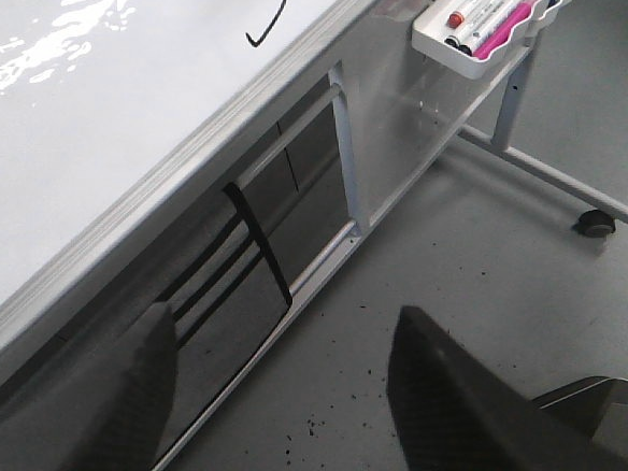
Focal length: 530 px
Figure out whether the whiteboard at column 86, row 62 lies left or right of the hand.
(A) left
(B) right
(A)
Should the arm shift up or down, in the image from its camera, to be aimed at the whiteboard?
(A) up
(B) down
(A)
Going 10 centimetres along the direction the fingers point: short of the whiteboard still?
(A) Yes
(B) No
(A)
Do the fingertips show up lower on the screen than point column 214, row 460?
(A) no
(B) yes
(A)
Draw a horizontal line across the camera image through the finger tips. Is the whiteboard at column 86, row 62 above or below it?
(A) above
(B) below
(A)
